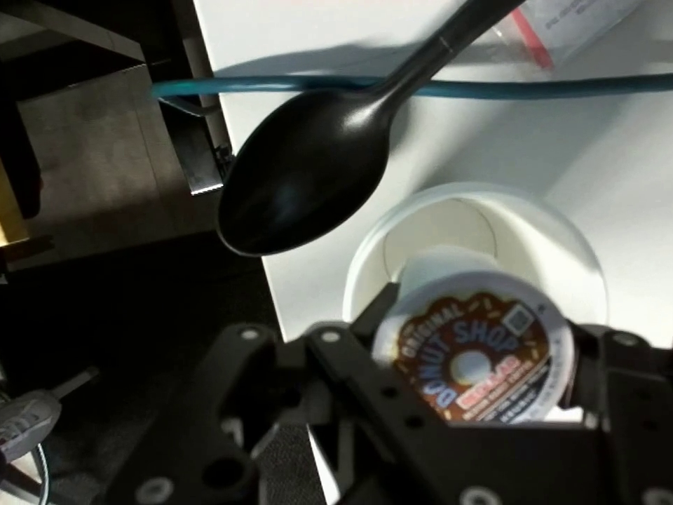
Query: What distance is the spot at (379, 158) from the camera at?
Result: The camera is 26.3 centimeters from the spot at (379, 158).
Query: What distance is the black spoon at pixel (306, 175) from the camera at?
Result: The camera is 25.7 centimeters from the black spoon at pixel (306, 175).
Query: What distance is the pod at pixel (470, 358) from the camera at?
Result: The camera is 13.7 centimeters from the pod at pixel (470, 358).
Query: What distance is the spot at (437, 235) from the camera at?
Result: The camera is 28.5 centimeters from the spot at (437, 235).
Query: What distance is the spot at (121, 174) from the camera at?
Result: The camera is 121.7 centimeters from the spot at (121, 174).
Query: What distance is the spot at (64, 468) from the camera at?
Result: The camera is 136.9 centimeters from the spot at (64, 468).
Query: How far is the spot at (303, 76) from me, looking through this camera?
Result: About 27.0 centimeters from the camera.
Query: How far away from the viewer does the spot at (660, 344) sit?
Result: Its depth is about 29.8 centimeters.
